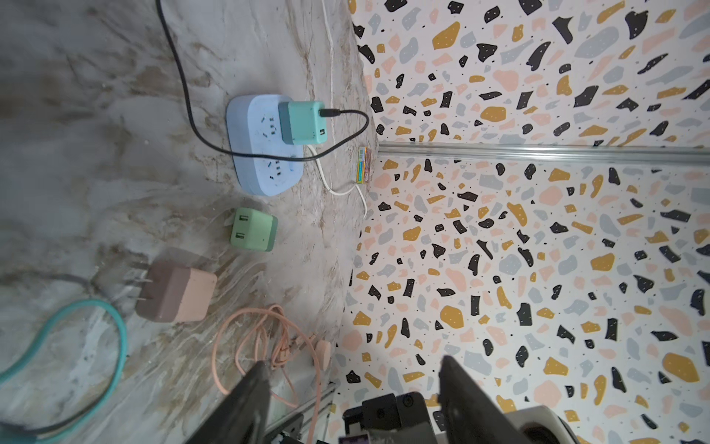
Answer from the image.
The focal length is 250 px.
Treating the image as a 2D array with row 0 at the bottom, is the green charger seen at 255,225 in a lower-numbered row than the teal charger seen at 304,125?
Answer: Yes
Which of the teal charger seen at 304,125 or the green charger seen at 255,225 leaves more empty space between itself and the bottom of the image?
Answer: The teal charger
